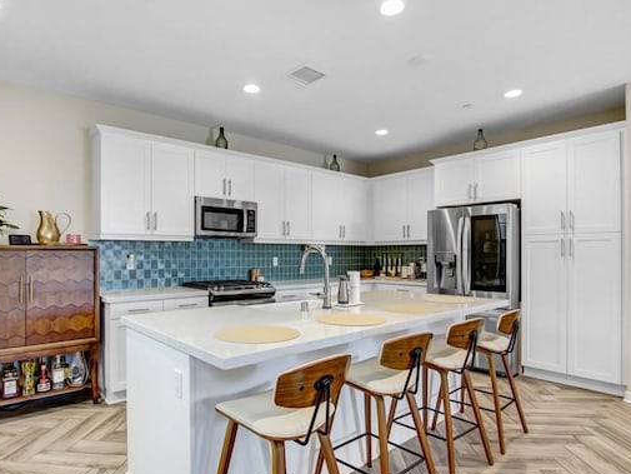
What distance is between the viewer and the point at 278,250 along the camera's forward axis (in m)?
5.10

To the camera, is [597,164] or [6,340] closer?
[6,340]

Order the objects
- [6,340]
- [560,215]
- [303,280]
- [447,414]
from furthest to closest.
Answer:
[303,280] → [560,215] → [6,340] → [447,414]

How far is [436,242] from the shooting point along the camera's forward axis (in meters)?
4.64

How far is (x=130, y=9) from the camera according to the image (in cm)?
222

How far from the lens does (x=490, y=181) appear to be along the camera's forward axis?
14.5 feet

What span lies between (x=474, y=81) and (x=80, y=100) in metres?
3.47

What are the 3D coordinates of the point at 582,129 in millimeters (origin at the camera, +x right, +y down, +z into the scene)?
(2558, -1030, 4002)

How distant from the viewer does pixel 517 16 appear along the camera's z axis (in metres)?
2.45

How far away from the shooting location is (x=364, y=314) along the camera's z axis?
2174 mm

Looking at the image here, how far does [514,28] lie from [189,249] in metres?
3.40

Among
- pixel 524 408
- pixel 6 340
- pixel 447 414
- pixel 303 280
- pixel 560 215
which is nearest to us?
pixel 447 414

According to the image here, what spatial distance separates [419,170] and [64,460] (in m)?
4.79

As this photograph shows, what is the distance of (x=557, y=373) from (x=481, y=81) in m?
2.84

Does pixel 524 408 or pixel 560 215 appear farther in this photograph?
pixel 560 215

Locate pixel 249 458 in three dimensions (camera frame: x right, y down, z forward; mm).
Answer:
(-309, 1024, 1757)

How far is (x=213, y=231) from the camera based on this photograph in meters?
4.00

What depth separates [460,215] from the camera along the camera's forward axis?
14.6ft

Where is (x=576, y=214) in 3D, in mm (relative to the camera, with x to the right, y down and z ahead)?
(2422, -205, 3854)

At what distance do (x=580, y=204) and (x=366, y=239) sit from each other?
265 cm

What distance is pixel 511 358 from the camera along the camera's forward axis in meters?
4.07

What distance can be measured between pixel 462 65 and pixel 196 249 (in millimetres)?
3053

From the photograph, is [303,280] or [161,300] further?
[303,280]
